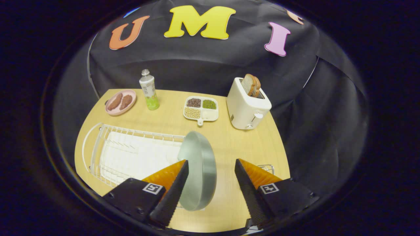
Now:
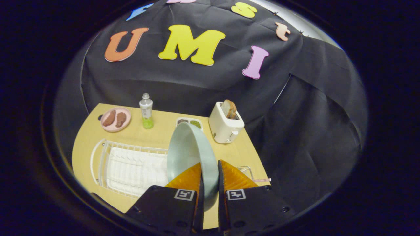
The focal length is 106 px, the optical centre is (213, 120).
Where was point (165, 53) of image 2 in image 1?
[171, 32]
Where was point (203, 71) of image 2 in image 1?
[218, 46]
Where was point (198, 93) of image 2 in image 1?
[214, 70]
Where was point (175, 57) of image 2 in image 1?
[182, 34]
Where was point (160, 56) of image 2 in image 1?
[165, 35]
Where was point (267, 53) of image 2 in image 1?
[288, 31]
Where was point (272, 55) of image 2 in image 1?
[295, 34]
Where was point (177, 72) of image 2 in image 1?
[187, 48]
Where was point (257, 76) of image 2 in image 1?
[283, 53]
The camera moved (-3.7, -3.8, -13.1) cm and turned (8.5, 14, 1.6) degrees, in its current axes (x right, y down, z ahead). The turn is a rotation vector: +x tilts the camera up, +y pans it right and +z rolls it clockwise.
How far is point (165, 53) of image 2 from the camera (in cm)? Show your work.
In image 1: (171, 32)
Lens distortion: too large to triangulate
Depth by eye ≈ 46.7 cm
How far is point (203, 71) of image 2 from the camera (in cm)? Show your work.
In image 1: (218, 46)
Lens distortion: too large to triangulate
Depth by eye ≈ 62.6 cm
